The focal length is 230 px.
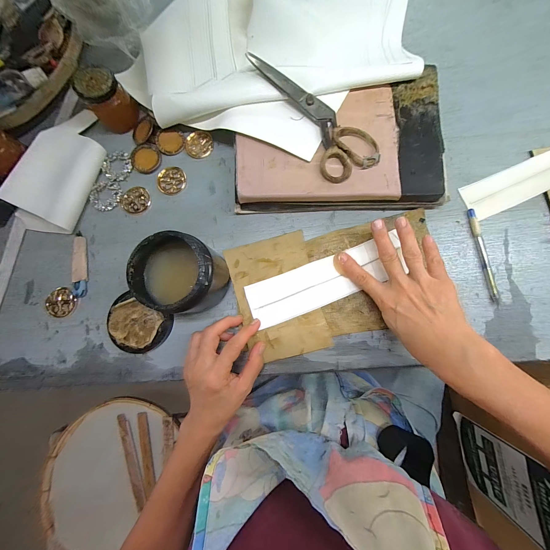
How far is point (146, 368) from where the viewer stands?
334 mm

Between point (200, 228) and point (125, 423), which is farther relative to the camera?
point (125, 423)

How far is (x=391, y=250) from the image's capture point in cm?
29.5

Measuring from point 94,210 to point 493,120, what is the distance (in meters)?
0.647

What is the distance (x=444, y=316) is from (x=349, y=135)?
0.841 feet

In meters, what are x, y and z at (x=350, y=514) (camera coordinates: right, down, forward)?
(0.062, 0.196, 0.189)

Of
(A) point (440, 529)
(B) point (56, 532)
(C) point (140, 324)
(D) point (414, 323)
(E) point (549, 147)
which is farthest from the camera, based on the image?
(B) point (56, 532)

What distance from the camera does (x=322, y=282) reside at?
33.3cm

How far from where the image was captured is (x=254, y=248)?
341 millimetres

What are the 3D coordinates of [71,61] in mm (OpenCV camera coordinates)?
(-336, -354, 383)

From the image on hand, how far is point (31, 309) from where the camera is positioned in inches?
13.78

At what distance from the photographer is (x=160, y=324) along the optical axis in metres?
0.322

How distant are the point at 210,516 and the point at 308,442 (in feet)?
0.389

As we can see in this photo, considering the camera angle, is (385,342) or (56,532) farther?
(56,532)

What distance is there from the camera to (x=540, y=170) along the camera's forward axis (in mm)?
340

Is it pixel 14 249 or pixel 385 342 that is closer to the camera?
pixel 385 342

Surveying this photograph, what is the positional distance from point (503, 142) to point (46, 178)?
0.709m

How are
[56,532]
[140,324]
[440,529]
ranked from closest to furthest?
[440,529], [140,324], [56,532]

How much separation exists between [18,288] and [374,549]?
0.538 m

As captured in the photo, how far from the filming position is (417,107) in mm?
326

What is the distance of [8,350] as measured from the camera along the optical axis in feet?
1.136

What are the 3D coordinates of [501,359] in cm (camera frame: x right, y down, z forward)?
(21.4, 8.0, 21.9)

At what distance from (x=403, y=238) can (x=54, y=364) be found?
51.8 centimetres
